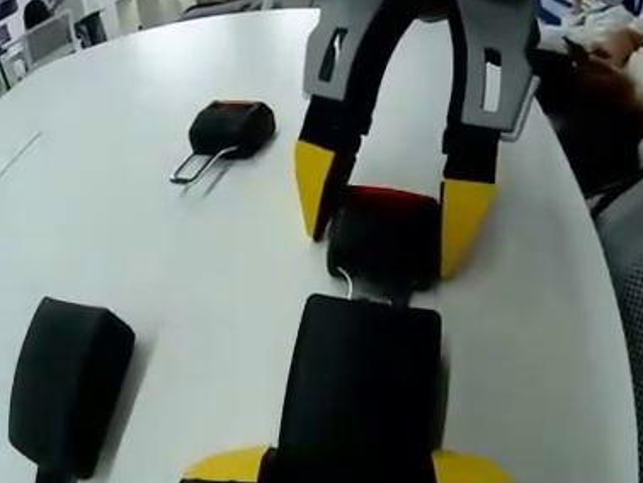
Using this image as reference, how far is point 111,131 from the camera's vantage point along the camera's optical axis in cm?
29.5

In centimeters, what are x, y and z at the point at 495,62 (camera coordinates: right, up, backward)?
(6.9, 7.5, -12.2)

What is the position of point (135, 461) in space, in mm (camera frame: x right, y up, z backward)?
(-78, -86, -112)

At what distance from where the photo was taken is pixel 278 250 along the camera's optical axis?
0.593 ft

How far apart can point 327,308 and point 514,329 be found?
0.301 ft

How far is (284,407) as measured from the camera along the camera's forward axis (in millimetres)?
101

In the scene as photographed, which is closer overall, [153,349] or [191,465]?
[191,465]

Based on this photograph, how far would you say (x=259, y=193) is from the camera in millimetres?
211

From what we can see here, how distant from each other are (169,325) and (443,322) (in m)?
0.125

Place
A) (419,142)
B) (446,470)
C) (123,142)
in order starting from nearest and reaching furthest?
(446,470) → (419,142) → (123,142)

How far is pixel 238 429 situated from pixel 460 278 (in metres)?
0.121

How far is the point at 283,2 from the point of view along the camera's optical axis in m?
1.924

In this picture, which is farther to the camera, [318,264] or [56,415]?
[318,264]

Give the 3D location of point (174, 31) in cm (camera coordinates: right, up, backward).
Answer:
(-28.1, 40.5, -56.1)

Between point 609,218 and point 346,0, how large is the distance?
20.9 cm

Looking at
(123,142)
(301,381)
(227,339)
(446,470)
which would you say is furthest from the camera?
(123,142)

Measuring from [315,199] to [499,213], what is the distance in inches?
4.30

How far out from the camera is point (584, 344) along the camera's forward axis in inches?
5.29

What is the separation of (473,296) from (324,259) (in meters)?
0.074

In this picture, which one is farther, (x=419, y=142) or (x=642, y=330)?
(x=419, y=142)

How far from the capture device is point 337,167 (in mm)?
165

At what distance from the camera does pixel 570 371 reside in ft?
0.415

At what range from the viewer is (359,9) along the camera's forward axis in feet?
0.448
